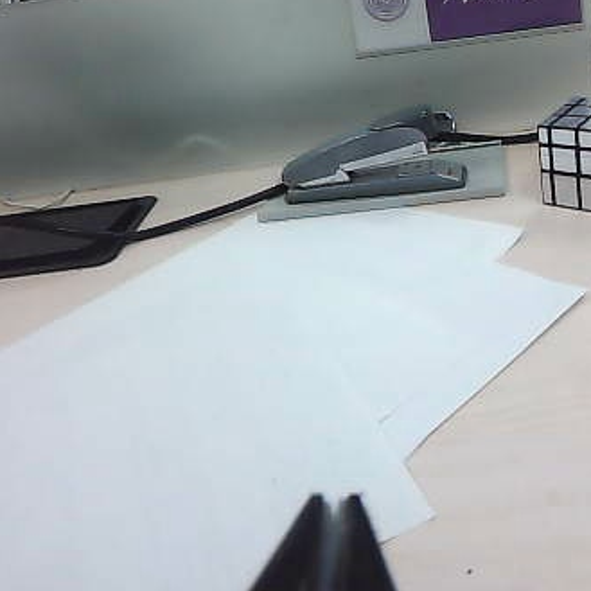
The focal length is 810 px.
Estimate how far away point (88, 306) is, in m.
0.519
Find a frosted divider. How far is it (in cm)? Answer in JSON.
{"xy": [176, 78], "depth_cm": 67.6}
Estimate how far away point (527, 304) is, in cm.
44.2
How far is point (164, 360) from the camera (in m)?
0.449
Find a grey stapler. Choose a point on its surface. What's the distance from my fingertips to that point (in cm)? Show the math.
Where the fingertips would meet: pixel (332, 505), depth ≈ 9.6 cm
Grey stapler: pixel (385, 158), depth ≈ 59.3 cm
Ahead = object depth - fingertip depth = 59.3 - 9.6 = 49.7 cm
Right of the fingertips ≈ -0.8 cm
Down from the fingertips ≈ -5.8 cm
Distance = sqrt(ahead^2 + right^2 + down^2) = sqrt(49.7^2 + (-0.8)^2 + (-5.8)^2) = 50.0 cm
